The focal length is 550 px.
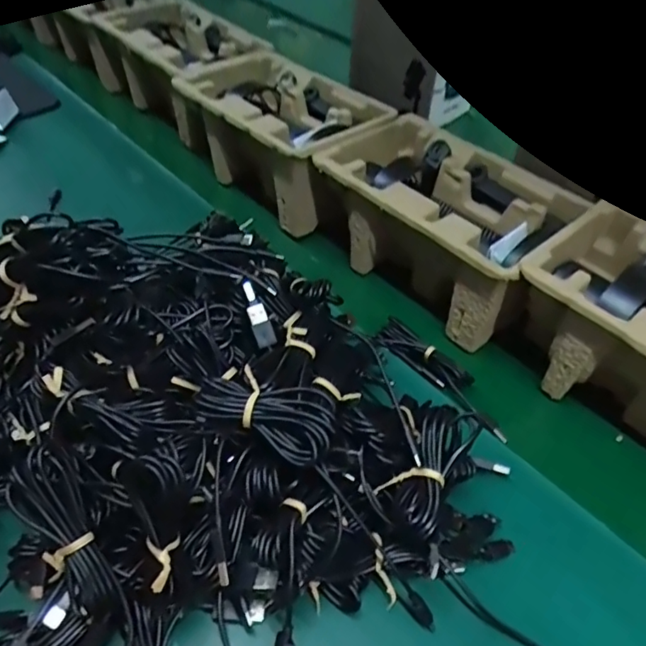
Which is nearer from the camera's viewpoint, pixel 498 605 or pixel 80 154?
pixel 498 605

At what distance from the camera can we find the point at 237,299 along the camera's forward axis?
16.55 inches

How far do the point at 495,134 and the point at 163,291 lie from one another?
64.2cm

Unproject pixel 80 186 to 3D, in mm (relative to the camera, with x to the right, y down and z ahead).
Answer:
(-364, -205, 819)

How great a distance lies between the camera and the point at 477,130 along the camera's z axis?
84.2 cm

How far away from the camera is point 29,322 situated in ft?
1.240

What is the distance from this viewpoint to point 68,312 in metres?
0.369

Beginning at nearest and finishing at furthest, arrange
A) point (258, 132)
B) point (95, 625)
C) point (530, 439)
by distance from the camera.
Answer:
point (95, 625), point (530, 439), point (258, 132)

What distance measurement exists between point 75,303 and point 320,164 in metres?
0.254

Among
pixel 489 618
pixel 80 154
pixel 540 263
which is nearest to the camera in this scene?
pixel 489 618

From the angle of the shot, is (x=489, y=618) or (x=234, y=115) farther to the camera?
(x=234, y=115)

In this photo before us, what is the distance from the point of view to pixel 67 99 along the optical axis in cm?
76.2

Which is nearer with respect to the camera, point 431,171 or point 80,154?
point 431,171

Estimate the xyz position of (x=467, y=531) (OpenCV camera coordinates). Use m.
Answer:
(0.095, 0.138, 0.362)

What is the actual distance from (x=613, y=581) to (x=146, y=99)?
2.509 feet

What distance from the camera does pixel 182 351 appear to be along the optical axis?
1.139 ft

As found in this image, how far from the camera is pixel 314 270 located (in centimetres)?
56.5

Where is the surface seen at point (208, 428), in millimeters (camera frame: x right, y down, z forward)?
(-71, 66, 340)

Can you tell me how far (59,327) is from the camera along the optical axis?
36.9 centimetres

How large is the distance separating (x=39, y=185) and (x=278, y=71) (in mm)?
398

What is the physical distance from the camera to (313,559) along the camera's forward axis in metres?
0.315

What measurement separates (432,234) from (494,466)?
181 mm

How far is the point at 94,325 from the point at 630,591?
0.382 metres
